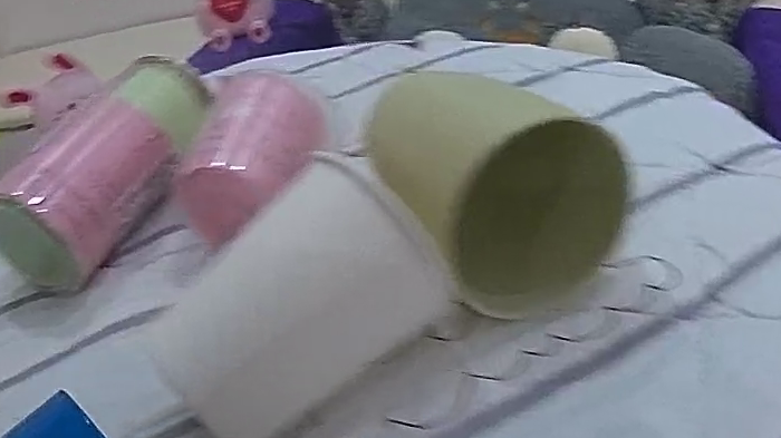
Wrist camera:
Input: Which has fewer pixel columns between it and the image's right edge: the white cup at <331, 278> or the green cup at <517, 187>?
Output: the green cup
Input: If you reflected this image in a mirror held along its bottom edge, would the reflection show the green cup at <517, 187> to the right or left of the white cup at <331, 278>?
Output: right
